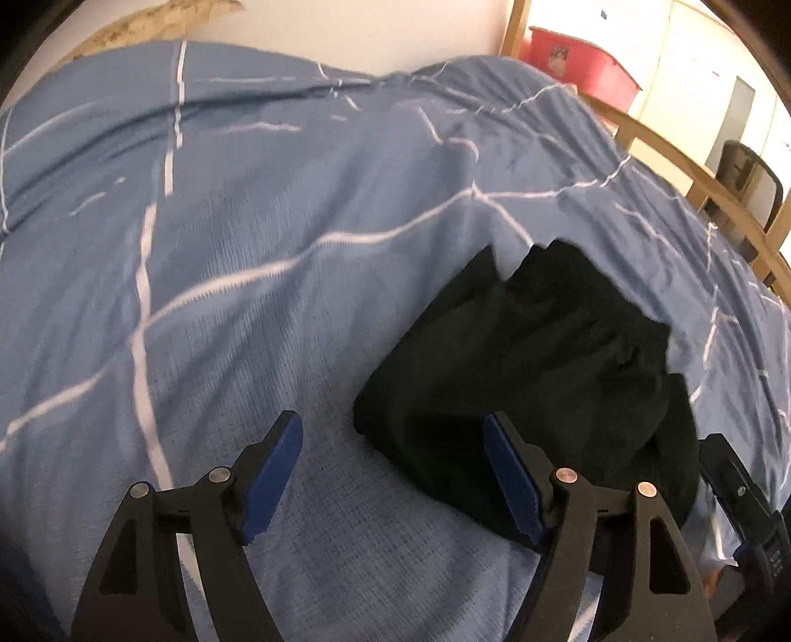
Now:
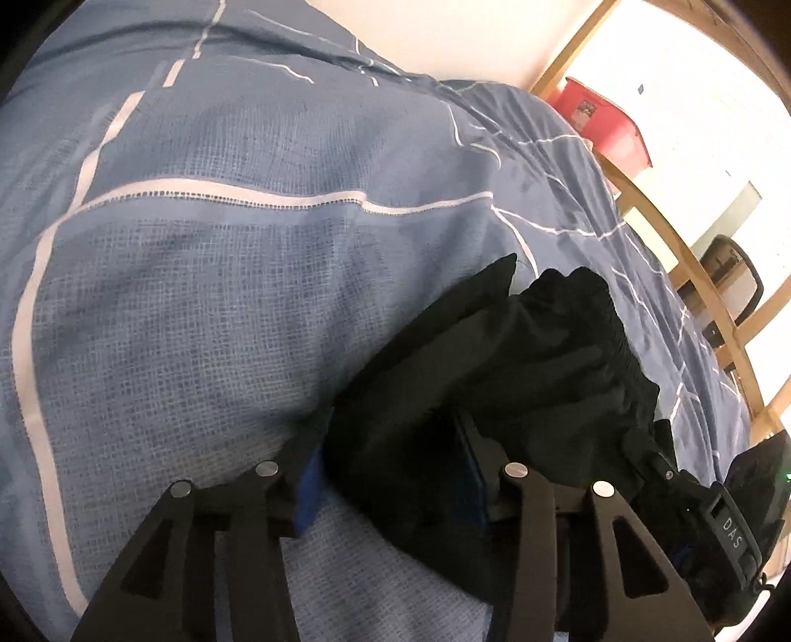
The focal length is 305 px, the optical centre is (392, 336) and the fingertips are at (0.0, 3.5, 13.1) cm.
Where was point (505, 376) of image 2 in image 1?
[499, 354]
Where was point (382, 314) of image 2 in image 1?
[389, 325]
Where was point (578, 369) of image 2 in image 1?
[567, 333]
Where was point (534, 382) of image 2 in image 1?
[527, 354]
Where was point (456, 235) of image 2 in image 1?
[443, 240]
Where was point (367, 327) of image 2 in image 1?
[378, 337]
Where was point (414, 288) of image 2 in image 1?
[414, 295]
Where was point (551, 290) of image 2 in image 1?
[532, 267]
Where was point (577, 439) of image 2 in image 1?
[580, 394]
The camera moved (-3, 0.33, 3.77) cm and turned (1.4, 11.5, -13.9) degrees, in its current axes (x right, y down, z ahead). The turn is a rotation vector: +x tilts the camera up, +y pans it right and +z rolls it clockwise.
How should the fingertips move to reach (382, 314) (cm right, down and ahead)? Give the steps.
Match in image 1: (389, 325)
Lens distortion: small
Without the rotation = (389, 325) rotated by (-1.4, -11.5, 13.9) degrees = (329, 324)
Parallax in x = 329 - 382 = -53 px
Pixels from centre = 329 - 392 = -63 px
Depth = (focal length · move right - pixels from centre · move ahead) / parallax = (305 · (-3) - (-63) · 3.77) / (-53) = (-915 - (-237.51)) / (-53) = -677.49 / (-53) = 12.8 cm
Right of the camera = (x - centre x) · depth / focal length = (382 - 392) · 12.8 / 305 = -0.4 cm
Down from the camera = (y - centre y) · depth / focal length = (314 - 336) · 12.8 / 305 = -0.9 cm
Offset = (right, down, depth) - fingertips = (-0.4, -0.9, 12.8) - (0.0, 3.5, 13.1) = (-0.4, -4.4, -0.3) cm
If I closed now, would that point be between the fingertips? no
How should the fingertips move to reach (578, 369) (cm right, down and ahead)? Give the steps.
Match in image 1: (567, 333)
Lens distortion: noticeable, but triangulation still works here
Without the rotation = (567, 333) rotated by (-1.4, -11.5, 13.9) degrees = (489, 372)
Parallax in x = 489 - 578 = -89 px
Pixels from centre = 489 - 392 = 97 px
Depth = (focal length · move right - pixels from centre · move ahead) / parallax = (305 · (-3) - 97 · 3.77) / (-89) = (-915 - 365.69) / (-89) = -1280.69 / (-89) = 14.4 cm
Right of the camera ≈ 10.2 cm
Down from the camera ≈ 1.8 cm
Offset = (right, down, depth) - fingertips = (10.2, 1.8, 14.4) - (0.0, 3.5, 13.1) = (10.2, -1.7, 1.3) cm
If I closed now, would that point be between the fingertips? no
